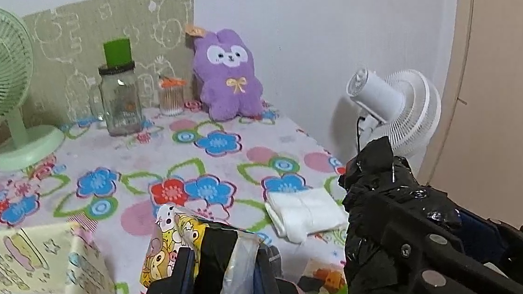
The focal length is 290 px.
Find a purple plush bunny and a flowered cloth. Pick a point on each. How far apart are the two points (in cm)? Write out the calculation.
Purple plush bunny: pixel (228, 74), depth ≈ 56.4 cm
Flowered cloth: pixel (170, 155), depth ≈ 48.1 cm
Offset in the image plane ≈ 20.6 cm
Depth offset = 56.4 - 48.1 = 8.3 cm
Straight-line distance = √(offset in the image plane² + depth offset²) = √(20.6² + 8.3²) = 22.2 cm
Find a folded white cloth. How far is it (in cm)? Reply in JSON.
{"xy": [305, 213], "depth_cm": 31.4}
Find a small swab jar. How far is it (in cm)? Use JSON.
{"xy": [171, 97], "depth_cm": 59.7}
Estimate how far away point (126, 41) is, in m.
0.466
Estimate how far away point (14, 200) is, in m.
0.385
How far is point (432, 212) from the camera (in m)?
0.095
